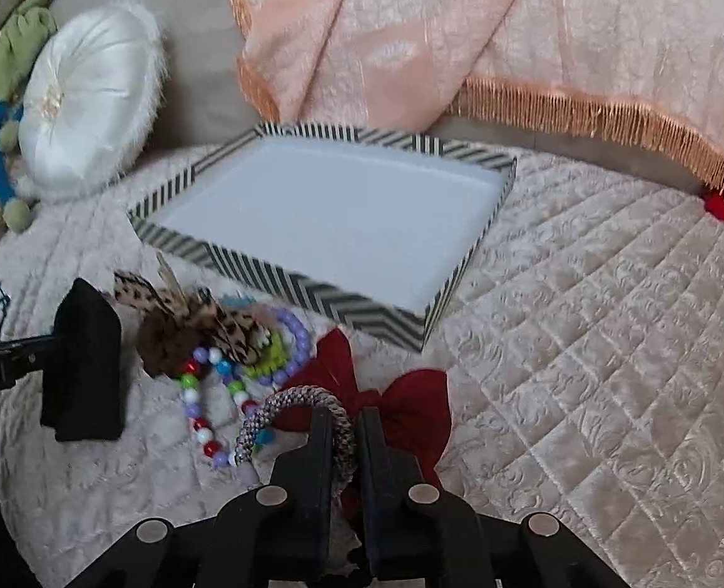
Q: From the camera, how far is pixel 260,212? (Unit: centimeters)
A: 36.2
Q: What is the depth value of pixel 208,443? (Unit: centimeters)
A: 18.8
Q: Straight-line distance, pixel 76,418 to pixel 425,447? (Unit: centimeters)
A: 20.4
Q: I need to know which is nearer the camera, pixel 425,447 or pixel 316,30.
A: pixel 425,447
